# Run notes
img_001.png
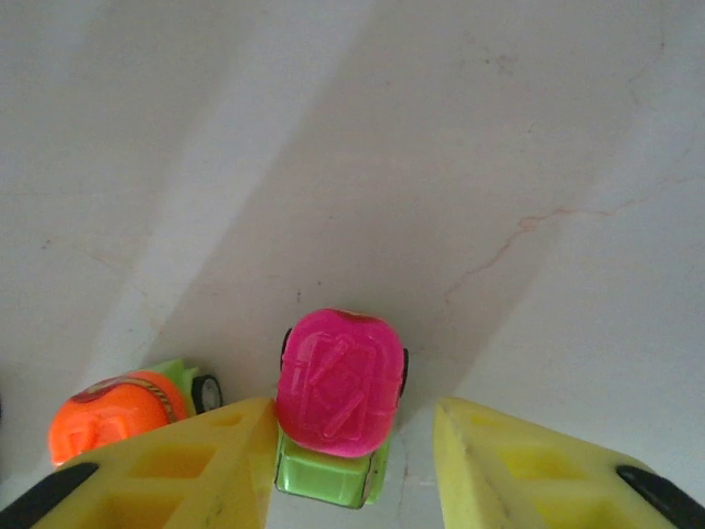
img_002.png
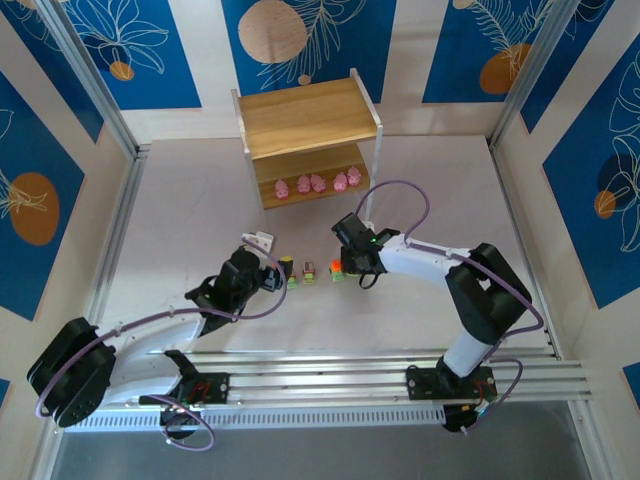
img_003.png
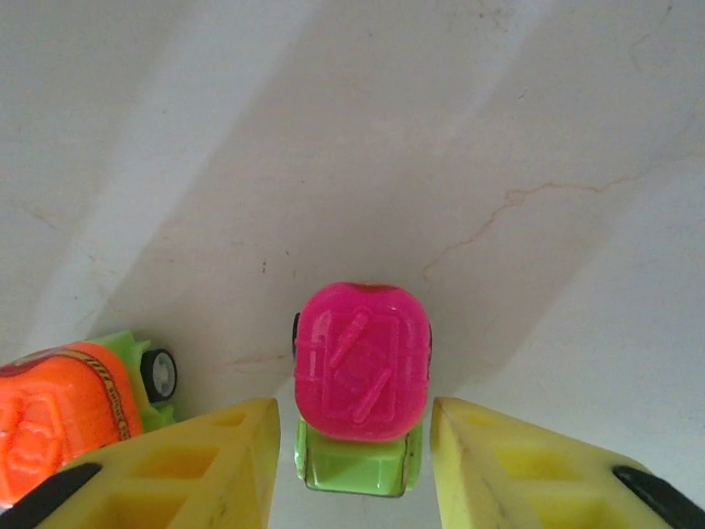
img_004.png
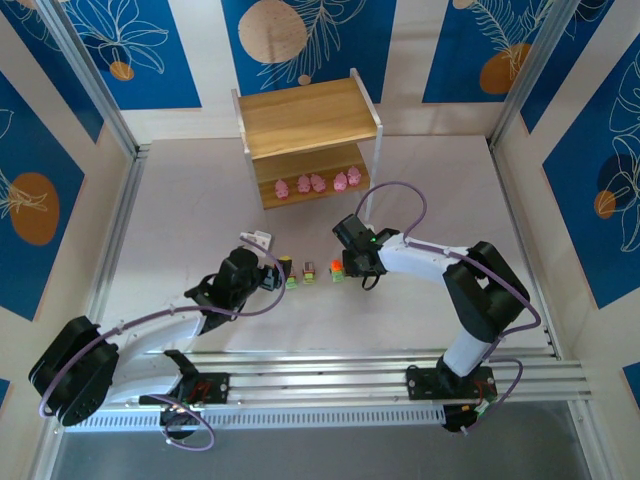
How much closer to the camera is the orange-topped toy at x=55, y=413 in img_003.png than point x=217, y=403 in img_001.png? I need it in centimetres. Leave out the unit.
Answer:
4.2
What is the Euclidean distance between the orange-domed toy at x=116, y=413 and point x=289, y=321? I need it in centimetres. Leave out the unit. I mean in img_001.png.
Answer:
4.7
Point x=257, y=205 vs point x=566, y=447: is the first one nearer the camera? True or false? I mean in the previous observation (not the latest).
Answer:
false
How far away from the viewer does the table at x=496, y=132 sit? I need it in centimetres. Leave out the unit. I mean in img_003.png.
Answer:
10.4
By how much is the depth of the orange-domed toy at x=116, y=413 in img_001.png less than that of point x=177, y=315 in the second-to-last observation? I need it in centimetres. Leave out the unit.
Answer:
2.3
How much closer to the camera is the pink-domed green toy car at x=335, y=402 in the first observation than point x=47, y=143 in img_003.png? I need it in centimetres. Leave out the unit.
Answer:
2.4
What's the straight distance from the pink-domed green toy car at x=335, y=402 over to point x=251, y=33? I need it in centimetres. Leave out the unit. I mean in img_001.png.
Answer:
9.8
